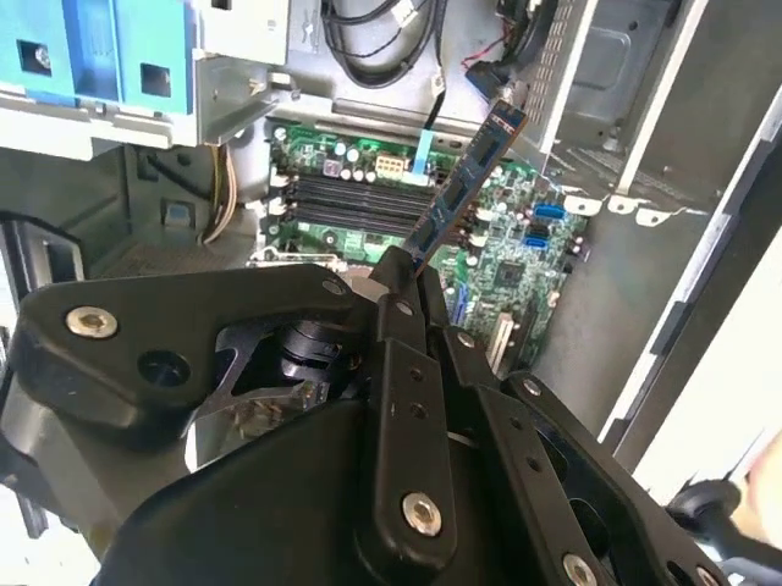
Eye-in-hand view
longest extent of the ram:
0.051 m
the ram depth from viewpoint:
0.140 m
